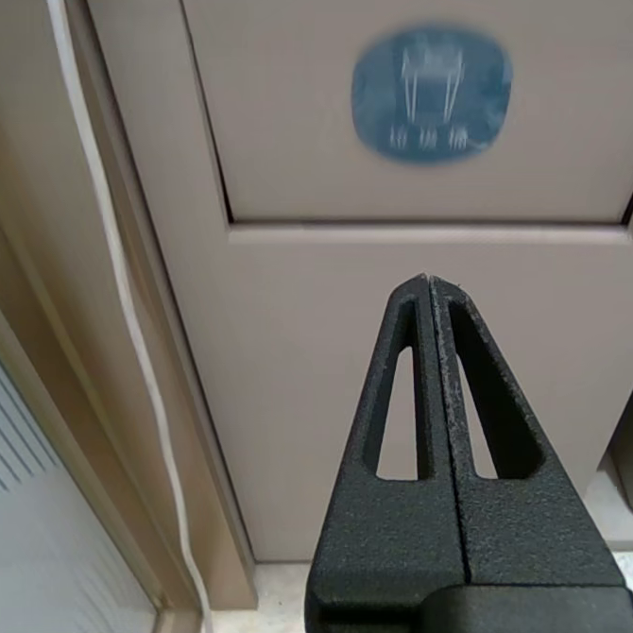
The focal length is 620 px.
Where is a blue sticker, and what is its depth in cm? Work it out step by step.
Location: (436, 73)
Opposite edges: (351, 84), (507, 104)
Size in pixels = √((507 − 351)² + (104 − 84)²) = 157 px
Actual size ≈ 9.9 cm
Depth = focal length × actual size / size in pixels = 620 × 9.9 / 157 = 39.1 cm
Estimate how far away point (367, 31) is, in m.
0.350
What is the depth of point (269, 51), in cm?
35.8
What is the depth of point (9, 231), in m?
0.374
